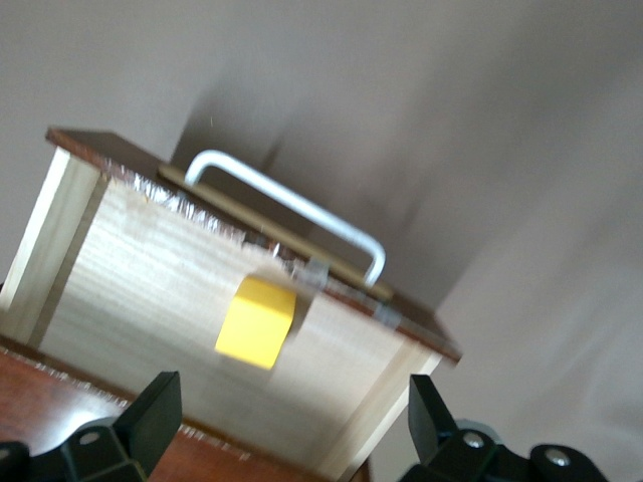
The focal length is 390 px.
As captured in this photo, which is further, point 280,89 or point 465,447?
point 280,89

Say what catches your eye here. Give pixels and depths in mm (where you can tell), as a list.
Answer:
- block (256,321): 303 mm
- handle (291,205)
- drawer (151,271): 343 mm

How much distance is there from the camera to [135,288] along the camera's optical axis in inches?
13.66

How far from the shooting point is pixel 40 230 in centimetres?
28.2

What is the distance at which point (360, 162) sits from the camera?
0.43 metres

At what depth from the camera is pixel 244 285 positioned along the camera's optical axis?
32.3 centimetres

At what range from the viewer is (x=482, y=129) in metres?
0.41

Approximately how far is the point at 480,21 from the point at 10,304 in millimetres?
486

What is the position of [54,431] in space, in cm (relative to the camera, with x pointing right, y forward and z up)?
(-20.3, 29.0, -14.2)

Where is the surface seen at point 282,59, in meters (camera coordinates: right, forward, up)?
(-0.042, 0.398, 0.188)

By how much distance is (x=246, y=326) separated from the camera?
0.30 m

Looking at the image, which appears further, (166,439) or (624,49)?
(624,49)

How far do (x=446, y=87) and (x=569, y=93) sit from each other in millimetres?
128

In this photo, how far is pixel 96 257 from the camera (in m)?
0.34

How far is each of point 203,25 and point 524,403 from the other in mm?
600

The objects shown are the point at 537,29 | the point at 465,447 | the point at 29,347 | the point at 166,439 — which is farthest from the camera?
the point at 537,29

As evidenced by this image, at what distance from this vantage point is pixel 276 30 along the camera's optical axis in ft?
1.28

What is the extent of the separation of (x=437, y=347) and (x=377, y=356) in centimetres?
9.6
